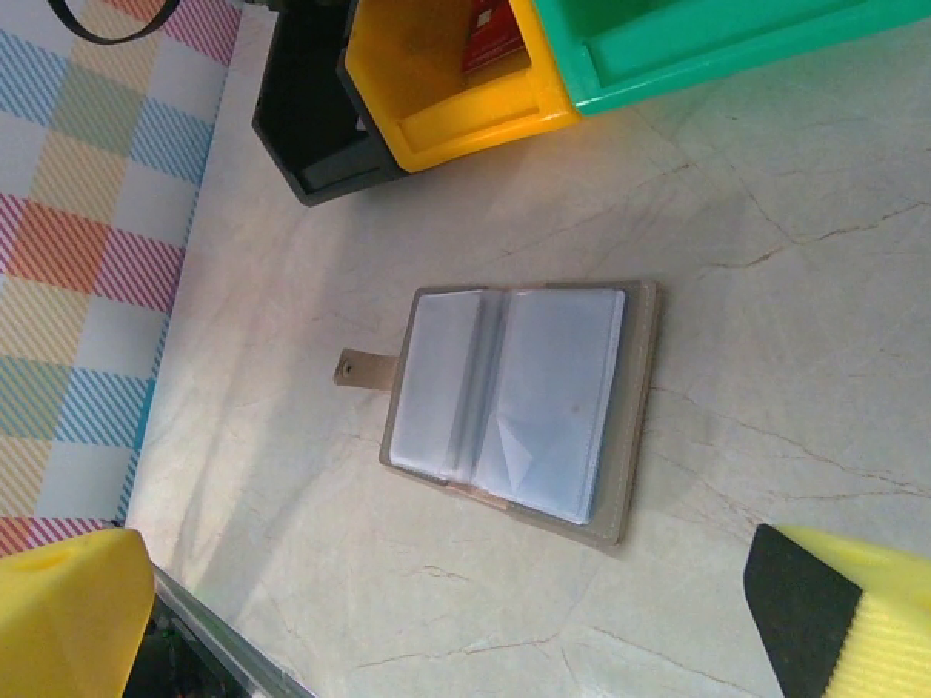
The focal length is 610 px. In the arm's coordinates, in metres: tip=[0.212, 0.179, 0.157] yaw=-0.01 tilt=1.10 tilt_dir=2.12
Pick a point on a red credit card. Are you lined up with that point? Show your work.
Red credit card: pixel (496, 37)
Going straight down, the gripper lands at: (789, 566)
Gap right in the image ≈ -0.088 m
Gap up in the image ≈ 0.281 m
Image right, in the arm's axes = (cos(yaw), sin(yaw)) = (cos(-0.01), sin(-0.01)) = (1.000, -0.010)
Image up, in the arm's axes = (-sin(yaw), cos(yaw)) = (0.010, 1.000)
Move = gap right * image right + gap up * image up = -0.088 * (1.000, -0.010) + 0.281 * (0.010, 1.000) = (-0.085, 0.282) m
Target = tip + move = (0.212, 0.179) + (-0.085, 0.282) = (0.127, 0.461) m
Distance to move = sqrt((-0.085)^2 + 0.282^2) = 0.295 m
Lined up (within 0.02 m)? 0.295 >= 0.02, so no
